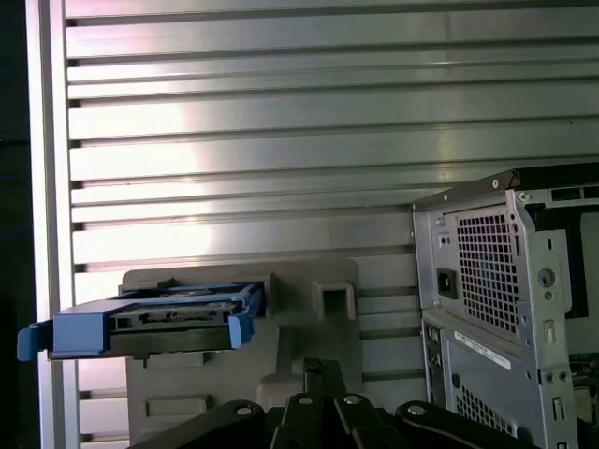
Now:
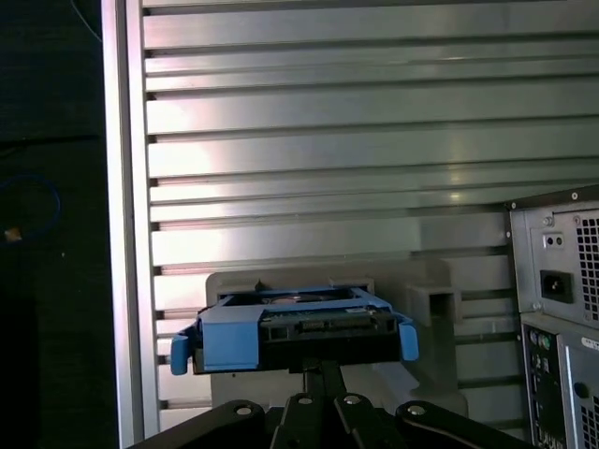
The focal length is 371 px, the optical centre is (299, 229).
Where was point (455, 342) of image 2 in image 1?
[361, 337]
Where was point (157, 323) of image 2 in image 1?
hidden
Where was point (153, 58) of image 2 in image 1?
[77, 67]
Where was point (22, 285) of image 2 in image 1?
[1, 285]
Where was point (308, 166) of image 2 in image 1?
[221, 169]
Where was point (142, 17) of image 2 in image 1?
[66, 27]
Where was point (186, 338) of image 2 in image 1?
[36, 327]
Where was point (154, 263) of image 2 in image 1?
[76, 261]
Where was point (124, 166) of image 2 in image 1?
[48, 170]
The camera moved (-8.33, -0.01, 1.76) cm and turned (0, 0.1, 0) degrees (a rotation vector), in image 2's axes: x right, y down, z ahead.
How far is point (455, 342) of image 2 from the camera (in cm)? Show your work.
Same point in image 1: (361, 337)
Lens distortion: small
Corrected for the turn = (361, 337) rotated by (0, -0.1, 0) degrees = (360, 337)
Parallax in x = 360 − 455 = -95 px
Pixels from centre = 360 − 299 = 61 px
Depth = (focal length × move right − pixels from centre × move ahead) ÷ parallax = (371 × (-8.33) − 61 × 1.76) ÷ (-95) = (-3090.43 − 107.36) ÷ (-95) = -3197.79 ÷ (-95) = 33.7 cm
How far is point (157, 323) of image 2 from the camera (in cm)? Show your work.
Same point in image 1: hidden, so can't triangulate
Depth ≈ 32.9 cm
